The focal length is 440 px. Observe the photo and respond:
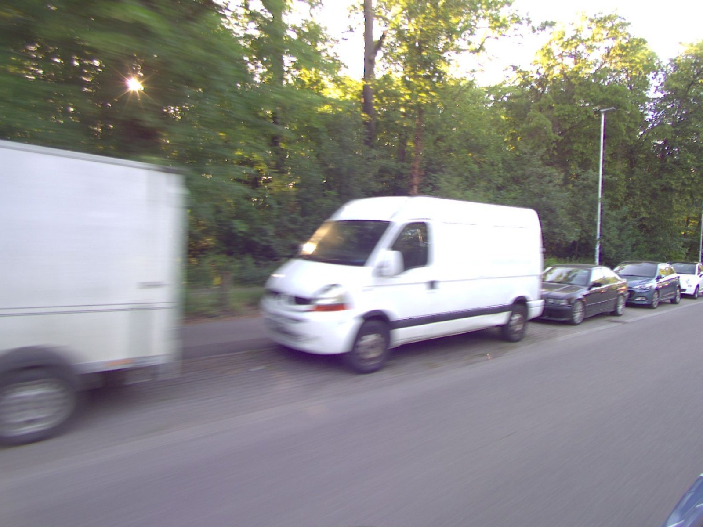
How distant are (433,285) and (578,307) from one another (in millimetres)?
5413

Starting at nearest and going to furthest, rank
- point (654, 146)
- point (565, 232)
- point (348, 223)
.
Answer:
point (348, 223) → point (565, 232) → point (654, 146)

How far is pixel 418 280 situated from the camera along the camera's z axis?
628 centimetres

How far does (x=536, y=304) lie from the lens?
8.23 metres

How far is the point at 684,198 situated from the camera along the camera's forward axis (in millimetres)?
28544

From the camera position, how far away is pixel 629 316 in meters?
11.3

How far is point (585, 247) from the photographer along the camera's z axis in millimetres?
25307

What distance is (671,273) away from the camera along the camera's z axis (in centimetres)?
1475

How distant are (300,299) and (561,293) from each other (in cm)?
685

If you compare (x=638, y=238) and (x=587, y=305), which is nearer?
(x=587, y=305)

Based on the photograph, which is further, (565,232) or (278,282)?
(565,232)

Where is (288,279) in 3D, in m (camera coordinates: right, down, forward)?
(-0.90, 0.21, 6.19)

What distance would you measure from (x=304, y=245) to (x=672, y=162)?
103ft

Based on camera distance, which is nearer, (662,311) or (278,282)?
(278,282)

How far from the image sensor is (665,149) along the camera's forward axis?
98.1ft

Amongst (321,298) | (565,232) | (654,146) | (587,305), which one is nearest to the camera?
(321,298)

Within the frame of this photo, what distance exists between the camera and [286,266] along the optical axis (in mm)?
6728

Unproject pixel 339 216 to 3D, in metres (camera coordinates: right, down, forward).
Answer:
(-0.20, -0.73, 7.05)

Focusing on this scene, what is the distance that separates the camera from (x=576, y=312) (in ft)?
32.3

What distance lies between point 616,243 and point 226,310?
75.8ft

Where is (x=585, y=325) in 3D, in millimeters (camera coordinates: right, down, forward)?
(5331, 1356, 9821)

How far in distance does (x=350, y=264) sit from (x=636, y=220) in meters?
30.1

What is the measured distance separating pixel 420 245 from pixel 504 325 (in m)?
2.51
